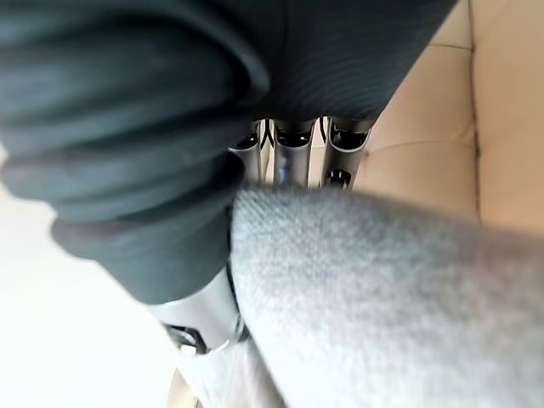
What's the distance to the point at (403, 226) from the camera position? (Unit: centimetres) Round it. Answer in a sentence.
I'd estimate 8 centimeters.

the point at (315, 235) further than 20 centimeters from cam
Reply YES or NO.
NO

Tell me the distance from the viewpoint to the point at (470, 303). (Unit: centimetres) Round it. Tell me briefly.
6 centimeters from the camera.

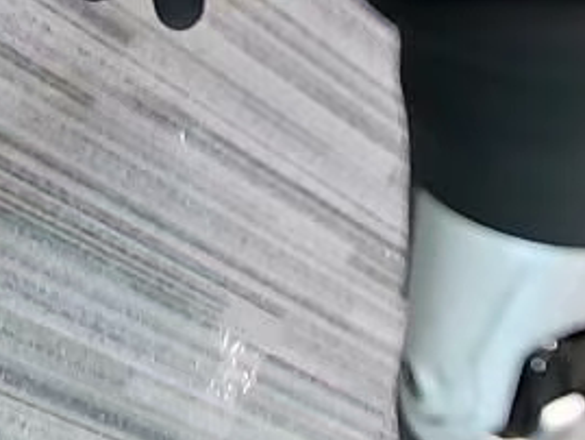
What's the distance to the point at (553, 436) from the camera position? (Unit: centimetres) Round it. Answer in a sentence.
I'd estimate 9 centimeters.

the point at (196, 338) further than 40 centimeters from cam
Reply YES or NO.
YES

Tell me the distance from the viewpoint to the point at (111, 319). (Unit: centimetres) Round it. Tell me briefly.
60 centimeters from the camera.

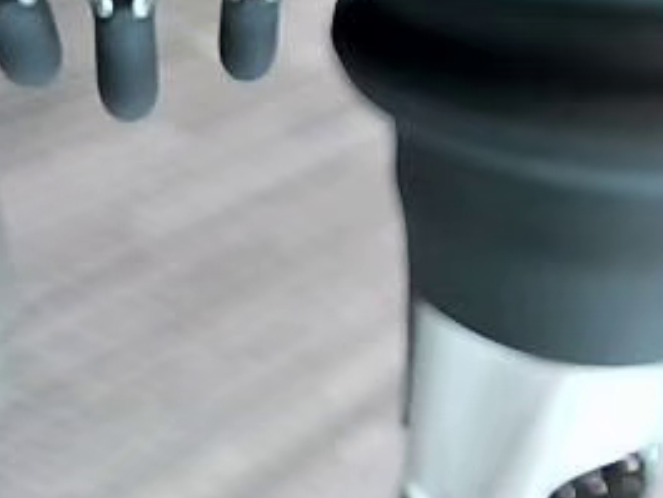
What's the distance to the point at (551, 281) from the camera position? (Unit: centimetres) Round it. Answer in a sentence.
I'd estimate 19 centimeters.

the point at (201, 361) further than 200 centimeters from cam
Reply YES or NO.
NO

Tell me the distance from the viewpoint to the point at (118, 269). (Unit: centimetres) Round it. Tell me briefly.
67 centimeters from the camera.

